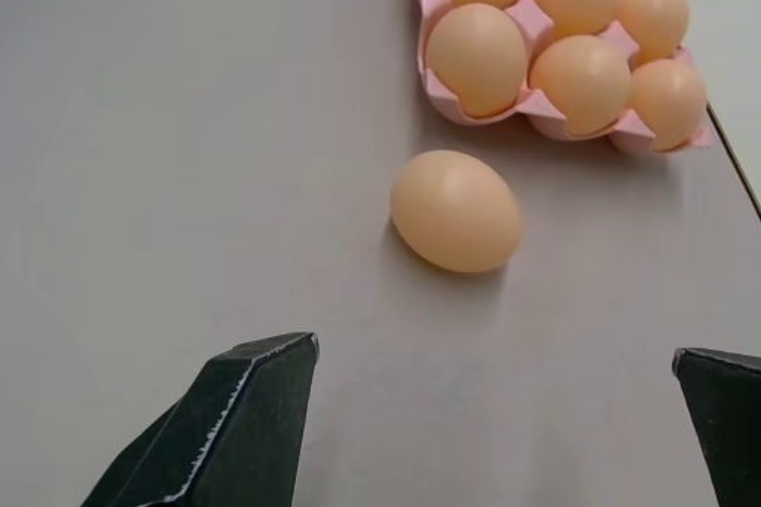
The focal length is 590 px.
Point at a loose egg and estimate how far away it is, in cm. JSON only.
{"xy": [457, 210], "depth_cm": 19.0}
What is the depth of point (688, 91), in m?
0.24
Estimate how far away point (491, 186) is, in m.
0.20
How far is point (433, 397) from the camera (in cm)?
18.6
